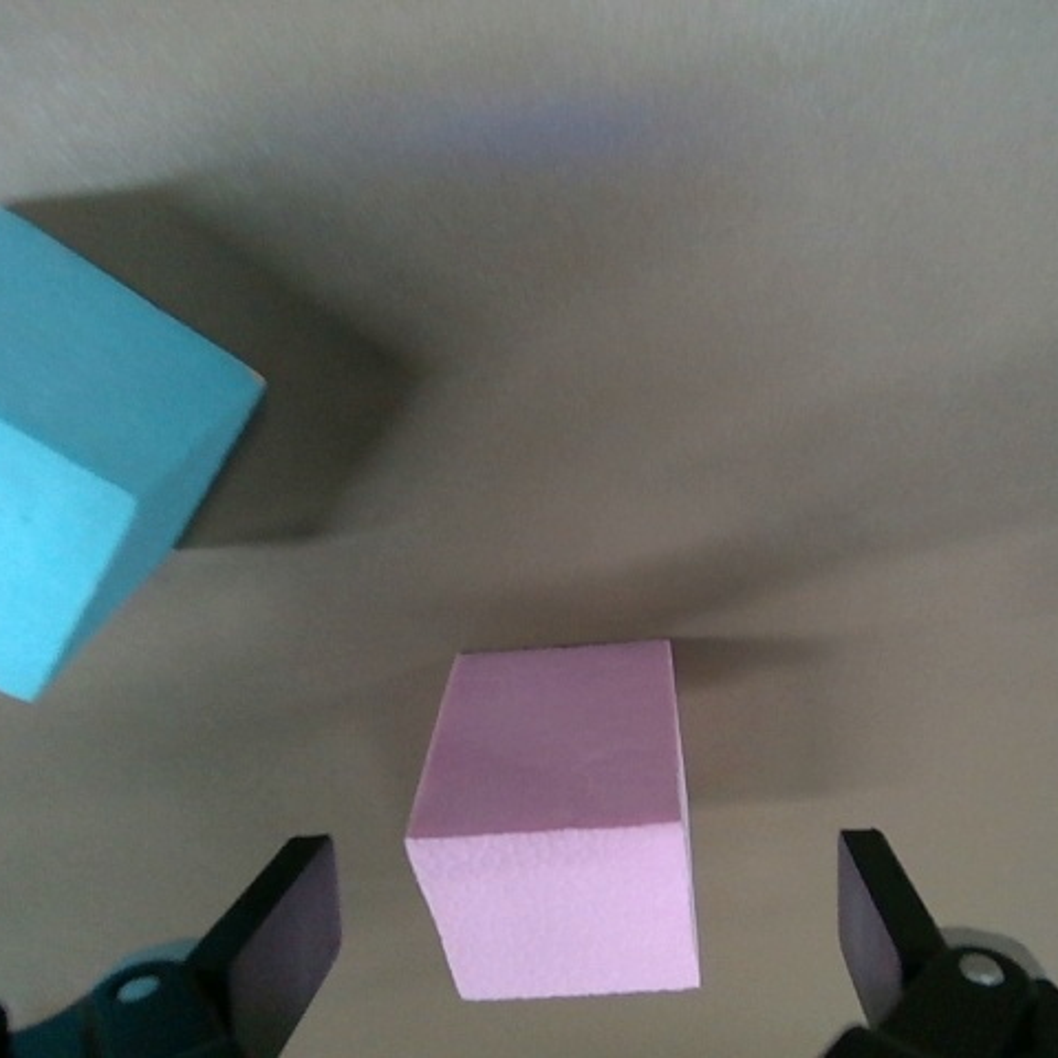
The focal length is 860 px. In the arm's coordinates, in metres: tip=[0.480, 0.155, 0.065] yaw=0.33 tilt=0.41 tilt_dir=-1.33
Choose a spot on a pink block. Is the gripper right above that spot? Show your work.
Pink block: pixel (560, 814)
Spot straight below the gripper: (613, 624)
Error right in the picture ≈ -0.008 m
Error up in the picture ≈ -0.007 m
Picture right, in the arm's axes = (cos(yaw), sin(yaw)) = (cos(0.33), sin(0.33)) = (0.946, 0.324)
Picture up, in the arm's axes = (-sin(yaw), cos(yaw)) = (-0.324, 0.946)
Move = error right × picture right + error up × picture up = -0.008 × (0.946, 0.324) + (-0.007) × (-0.324, 0.946) = (-0.005, -0.009) m
New position = tip + move = (0.480, 0.155) + (-0.005, -0.009) = (0.475, 0.146) m
Distance to move = √((-0.005)² + (-0.009)²) = 0.010 m
Lined up (within 0.02 m)? 0.010 < 0.02, so yes
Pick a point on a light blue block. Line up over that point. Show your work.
Light blue block: pixel (58, 444)
Spot straight below the gripper: (613, 624)
Error right in the picture ≈ -0.088 m
Error up in the picture ≈ 0.077 m
Picture right, in the arm's axes = (cos(yaw), sin(yaw)) = (cos(0.33), sin(0.33)) = (0.946, 0.324)
Picture up, in the arm's axes = (-sin(yaw), cos(yaw)) = (-0.324, 0.946)
Move = error right × picture right + error up × picture up = -0.088 × (0.946, 0.324) + 0.077 × (-0.324, 0.946) = (-0.108, 0.044) m
New position = tip + move = (0.480, 0.155) + (-0.108, 0.044) = (0.372, 0.199) m
Distance to move = √((-0.108)² + 0.044²) = 0.117 m
Lined up before the move (within 0.02 m)? 0.117 ≥ 0.02, so no
